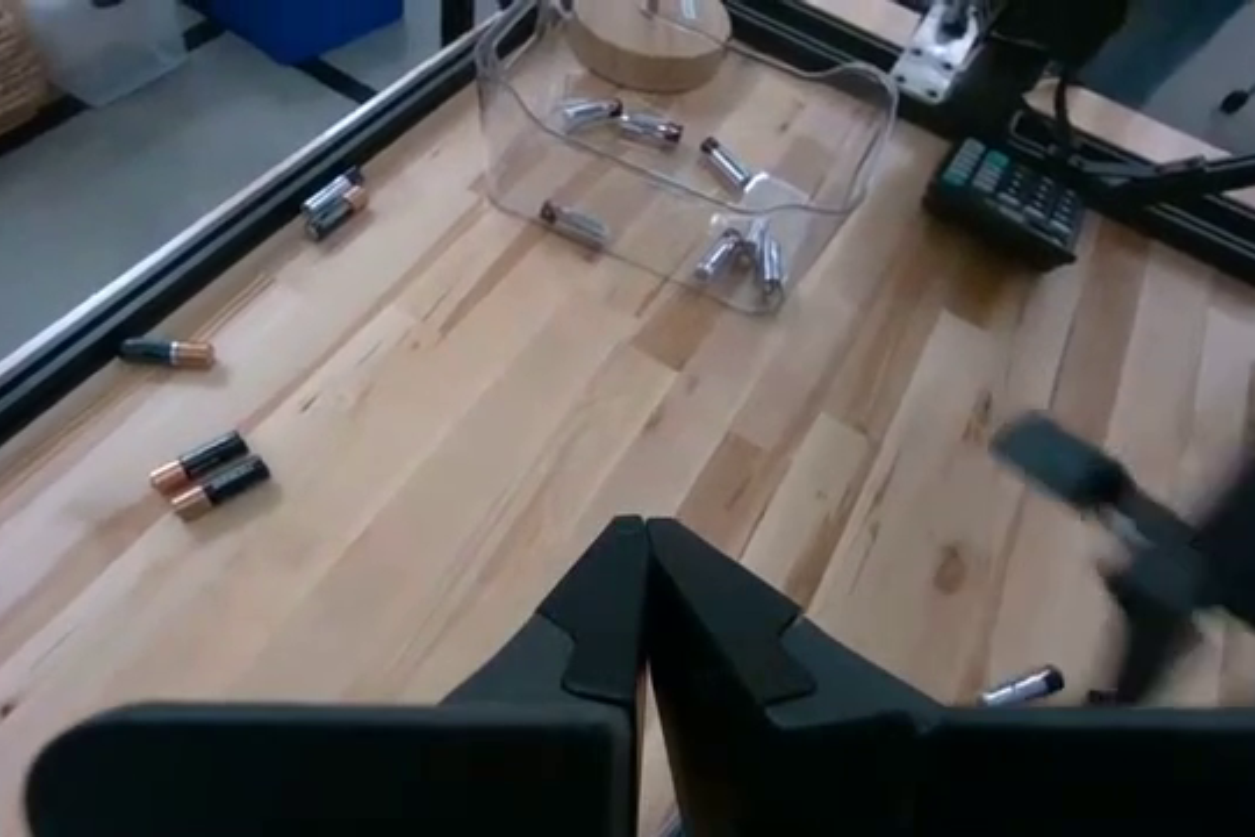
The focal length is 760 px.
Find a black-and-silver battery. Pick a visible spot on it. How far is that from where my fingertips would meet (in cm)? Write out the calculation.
Where the fingertips would meet: at (653, 556), depth: about 11.0 cm
Black-and-silver battery: at (582, 229), depth: about 53.8 cm
Forward = object depth - fingertip depth = 53.8 - 11.0 = 42.8 cm
Right of the fingertips: about -1.1 cm
Down from the fingertips: about -15.9 cm
Straight-line distance = sqrt(forward^2 + right^2 + down^2) = sqrt(42.8^2 + (-1.1)^2 + (-15.9)^2) = 45.7 cm
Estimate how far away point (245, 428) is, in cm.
42.1
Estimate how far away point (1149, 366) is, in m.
0.551
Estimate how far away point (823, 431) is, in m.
0.477
